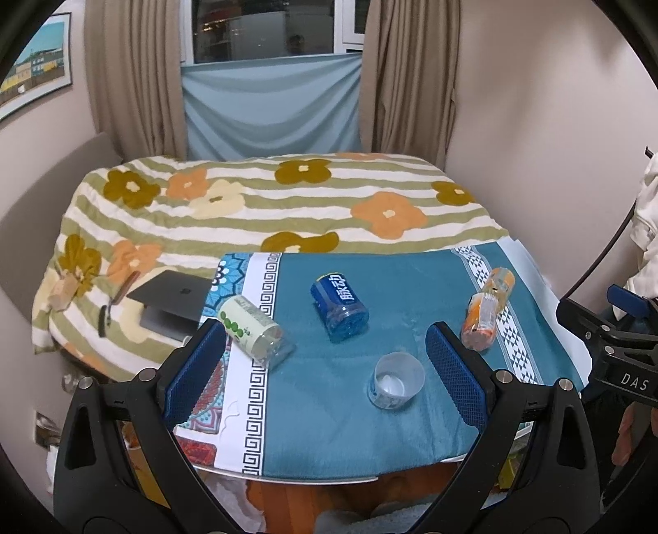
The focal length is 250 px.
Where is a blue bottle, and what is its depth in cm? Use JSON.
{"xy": [339, 307], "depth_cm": 35.3}
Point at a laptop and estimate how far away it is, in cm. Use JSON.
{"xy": [171, 302], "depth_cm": 54.4}
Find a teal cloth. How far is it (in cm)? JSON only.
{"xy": [370, 436], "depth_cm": 26.6}
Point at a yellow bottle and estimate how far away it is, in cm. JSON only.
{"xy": [499, 284], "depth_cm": 38.2}
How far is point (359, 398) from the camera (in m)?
0.31
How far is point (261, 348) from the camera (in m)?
0.32
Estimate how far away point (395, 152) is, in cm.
151.7
